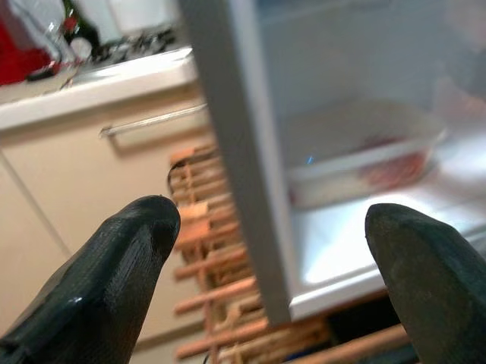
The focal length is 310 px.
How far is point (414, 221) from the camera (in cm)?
7.7
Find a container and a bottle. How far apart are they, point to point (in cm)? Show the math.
Container: pixel (368, 140), depth ≈ 30.9 cm
Bottle: pixel (81, 36), depth ≈ 86.9 cm
Gap across the image ≈ 70.2 cm
Depth gap = 86.9 - 30.9 = 56.0 cm
Straight-line distance = √(gap across the image² + depth gap²) = √(70.2² + 56.0²) = 89.8 cm
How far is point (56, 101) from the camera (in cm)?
53.1
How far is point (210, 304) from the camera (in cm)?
29.8
